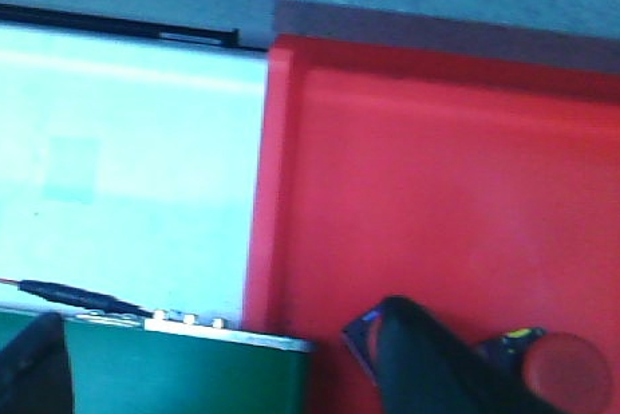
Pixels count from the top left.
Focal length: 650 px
**Lateral shift needed to align the end effector with the red tray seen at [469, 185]?**
right: 14.8 cm

**In the approach direction, what's the distance between the fingertips and the red tray?**
approx. 26.3 cm

